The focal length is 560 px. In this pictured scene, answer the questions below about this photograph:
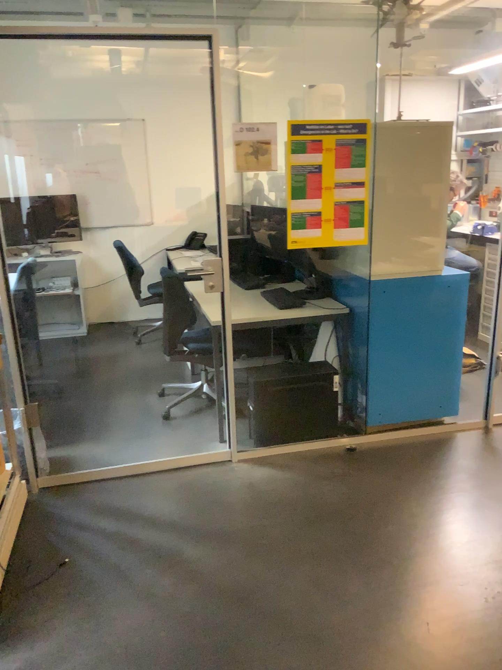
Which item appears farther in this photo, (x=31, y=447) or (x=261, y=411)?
(x=261, y=411)

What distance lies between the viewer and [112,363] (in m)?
4.60

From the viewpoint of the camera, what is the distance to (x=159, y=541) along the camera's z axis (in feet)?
7.69

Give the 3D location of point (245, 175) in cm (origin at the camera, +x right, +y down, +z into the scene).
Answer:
(-2, -72, 264)

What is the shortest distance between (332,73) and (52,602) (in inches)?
99.0

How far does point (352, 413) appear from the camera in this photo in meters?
3.20

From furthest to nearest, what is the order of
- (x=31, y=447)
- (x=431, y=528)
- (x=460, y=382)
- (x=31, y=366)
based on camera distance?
(x=31, y=366), (x=460, y=382), (x=31, y=447), (x=431, y=528)

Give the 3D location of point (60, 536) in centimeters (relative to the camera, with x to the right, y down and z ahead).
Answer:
(-82, 90, 239)

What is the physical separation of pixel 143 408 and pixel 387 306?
5.67 ft

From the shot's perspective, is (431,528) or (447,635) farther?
(431,528)

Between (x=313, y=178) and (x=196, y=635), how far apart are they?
201cm

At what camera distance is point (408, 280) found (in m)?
2.99

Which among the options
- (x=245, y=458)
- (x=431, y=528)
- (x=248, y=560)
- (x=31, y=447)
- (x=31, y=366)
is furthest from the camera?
(x=31, y=366)

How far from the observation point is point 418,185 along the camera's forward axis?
2859mm

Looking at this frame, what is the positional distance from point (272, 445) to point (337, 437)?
37 centimetres

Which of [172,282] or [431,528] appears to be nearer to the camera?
[431,528]

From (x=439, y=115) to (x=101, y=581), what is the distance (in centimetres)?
262

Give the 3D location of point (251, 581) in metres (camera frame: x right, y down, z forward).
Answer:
(0.00, 0.96, 2.10)

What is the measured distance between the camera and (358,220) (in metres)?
2.81

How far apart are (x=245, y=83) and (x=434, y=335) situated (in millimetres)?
1672

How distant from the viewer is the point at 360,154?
2.73 m

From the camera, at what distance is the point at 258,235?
275cm

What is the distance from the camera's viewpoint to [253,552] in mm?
2260
